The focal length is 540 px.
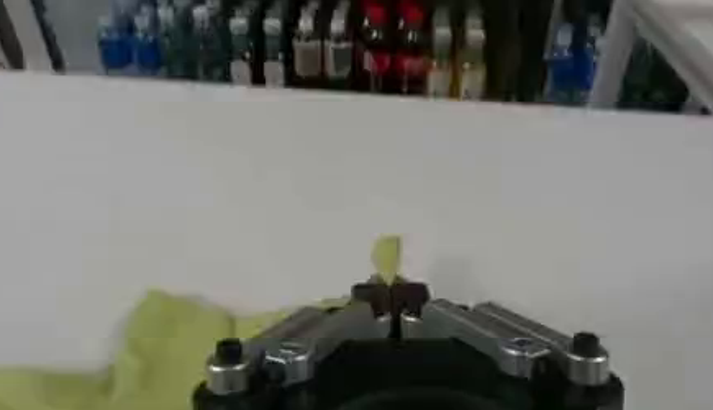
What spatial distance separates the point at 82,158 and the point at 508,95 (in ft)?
3.023

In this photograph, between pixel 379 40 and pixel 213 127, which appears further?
pixel 379 40

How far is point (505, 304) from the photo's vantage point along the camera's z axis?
0.253 meters

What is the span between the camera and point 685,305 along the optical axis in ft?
0.826

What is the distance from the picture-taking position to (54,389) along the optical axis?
219 millimetres

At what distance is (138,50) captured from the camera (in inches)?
47.08

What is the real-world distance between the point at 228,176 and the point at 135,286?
0.309 feet

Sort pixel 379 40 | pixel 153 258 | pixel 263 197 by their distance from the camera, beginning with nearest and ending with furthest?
pixel 153 258, pixel 263 197, pixel 379 40

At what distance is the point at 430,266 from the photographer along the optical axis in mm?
272

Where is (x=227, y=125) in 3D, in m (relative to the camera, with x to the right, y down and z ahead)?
(-0.091, -0.056, 0.382)

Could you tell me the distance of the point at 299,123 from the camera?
0.384m

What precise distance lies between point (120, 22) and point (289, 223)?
1.108 meters

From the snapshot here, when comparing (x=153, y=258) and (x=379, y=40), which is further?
(x=379, y=40)

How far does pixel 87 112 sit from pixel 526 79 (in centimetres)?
87.7

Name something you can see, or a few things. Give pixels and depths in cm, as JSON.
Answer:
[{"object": "lime T-shirt", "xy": [92, 392], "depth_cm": 21.7}, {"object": "white counter", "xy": [176, 176], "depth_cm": 33.4}]

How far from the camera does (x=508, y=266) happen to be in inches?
10.74

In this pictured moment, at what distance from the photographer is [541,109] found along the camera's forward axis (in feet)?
1.319

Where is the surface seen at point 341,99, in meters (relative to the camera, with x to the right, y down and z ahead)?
(-0.011, -0.080, 0.410)
